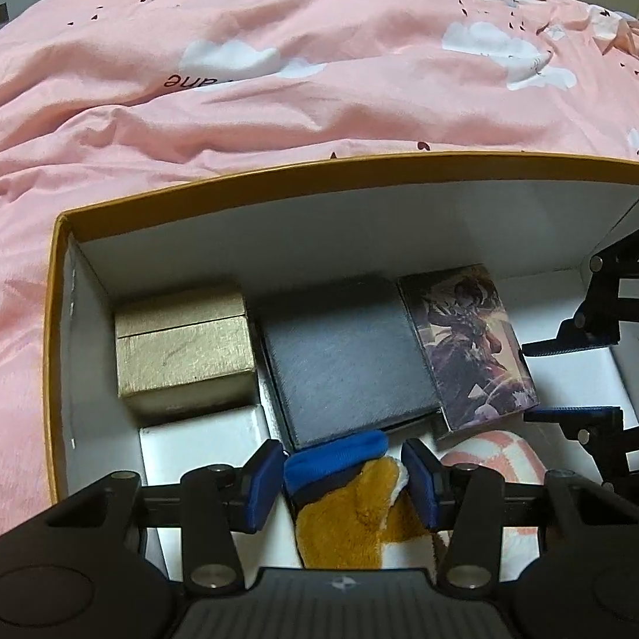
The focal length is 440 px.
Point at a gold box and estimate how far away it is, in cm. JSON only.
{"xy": [184, 352], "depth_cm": 16.5}
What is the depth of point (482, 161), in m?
0.154
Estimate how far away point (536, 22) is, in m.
0.607
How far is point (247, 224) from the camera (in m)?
0.155
